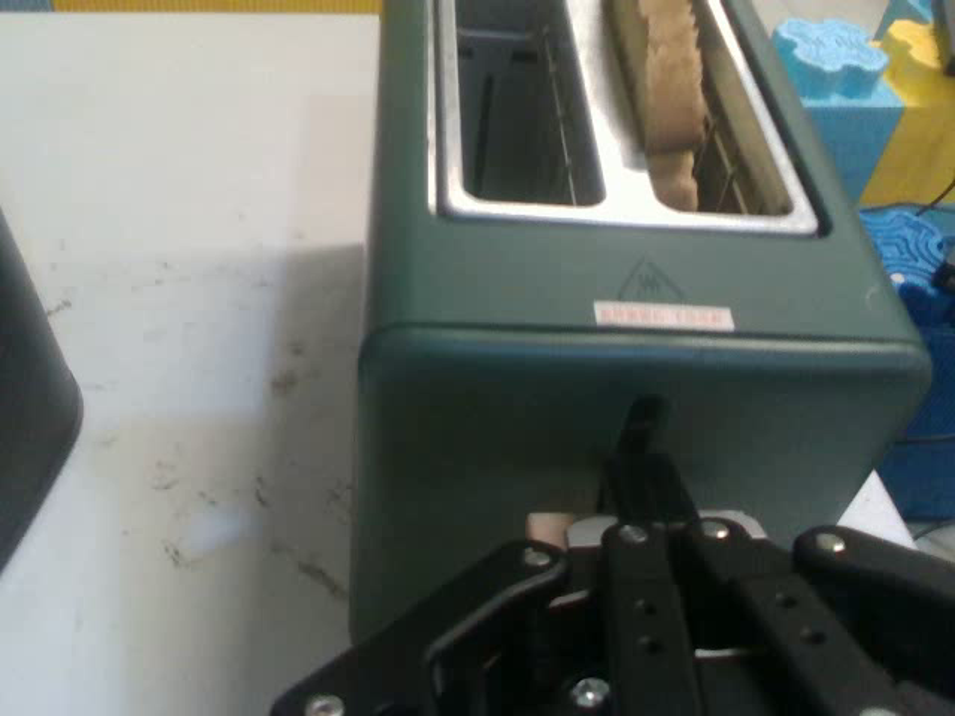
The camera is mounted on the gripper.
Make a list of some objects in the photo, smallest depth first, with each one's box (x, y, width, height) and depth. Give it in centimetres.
- green toaster: [351, 0, 580, 640], 19.3 cm
- bread slice: [609, 0, 97, 210], 22.1 cm
- black object: [0, 215, 82, 353], 30.9 cm
- blue plastic block: [861, 209, 94, 118], 82.4 cm
- blue plastic block: [773, 19, 131, 182], 103.1 cm
- yellow plastic block: [861, 21, 94, 185], 112.8 cm

